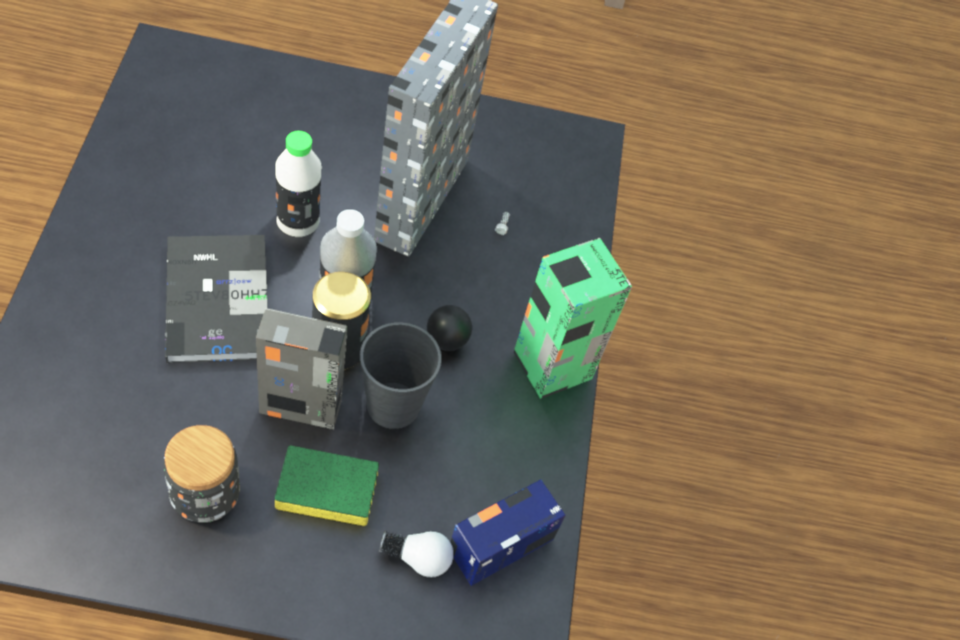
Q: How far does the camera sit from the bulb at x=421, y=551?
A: ~4.1 ft.
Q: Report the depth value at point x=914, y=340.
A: ~8.3 ft.
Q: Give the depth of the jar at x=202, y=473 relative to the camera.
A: ~4.0 ft.
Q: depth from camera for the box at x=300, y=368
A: ~4.1 ft.
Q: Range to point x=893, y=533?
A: ~7.4 ft.
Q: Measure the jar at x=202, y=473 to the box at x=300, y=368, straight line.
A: ~0.5 ft.
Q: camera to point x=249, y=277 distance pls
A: ~4.7 ft.
